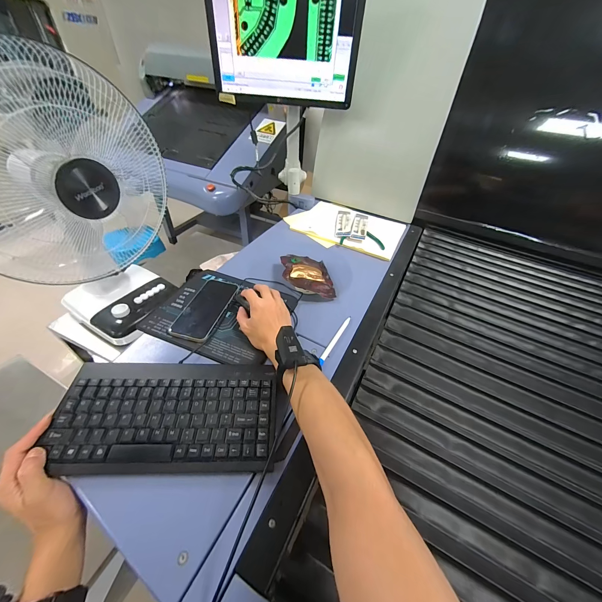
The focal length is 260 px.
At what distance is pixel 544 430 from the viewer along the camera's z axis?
415mm

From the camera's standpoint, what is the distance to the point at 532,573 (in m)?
0.29

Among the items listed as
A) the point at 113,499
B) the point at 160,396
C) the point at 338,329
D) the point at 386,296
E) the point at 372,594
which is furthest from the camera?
the point at 386,296

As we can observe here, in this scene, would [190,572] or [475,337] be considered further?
[475,337]

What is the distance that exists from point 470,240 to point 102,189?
1.01 m

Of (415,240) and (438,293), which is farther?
(415,240)

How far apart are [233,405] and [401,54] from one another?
93.6 cm

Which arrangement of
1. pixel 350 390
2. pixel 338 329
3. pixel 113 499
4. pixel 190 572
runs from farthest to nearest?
pixel 338 329, pixel 350 390, pixel 113 499, pixel 190 572

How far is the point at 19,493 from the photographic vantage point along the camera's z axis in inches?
11.35

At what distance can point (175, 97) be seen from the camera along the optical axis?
68.77 inches

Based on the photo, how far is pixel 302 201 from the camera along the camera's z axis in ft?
2.91

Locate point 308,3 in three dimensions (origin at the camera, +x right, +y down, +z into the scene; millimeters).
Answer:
(17, -667, 583)

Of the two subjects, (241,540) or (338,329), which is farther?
(338,329)

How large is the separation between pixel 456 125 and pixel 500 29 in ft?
0.71

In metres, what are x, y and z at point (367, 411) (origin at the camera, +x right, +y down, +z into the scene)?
(0.105, 0.175, 0.412)

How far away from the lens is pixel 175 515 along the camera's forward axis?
0.29 m

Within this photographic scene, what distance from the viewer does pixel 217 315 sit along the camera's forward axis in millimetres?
508

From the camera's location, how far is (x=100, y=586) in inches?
21.63

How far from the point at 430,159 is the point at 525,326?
1.689 ft

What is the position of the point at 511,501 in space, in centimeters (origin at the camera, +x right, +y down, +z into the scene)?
(27.4, 26.1, 33.8)

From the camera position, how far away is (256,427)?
351mm

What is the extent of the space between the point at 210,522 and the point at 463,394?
0.41 m

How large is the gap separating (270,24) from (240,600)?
1.01 meters
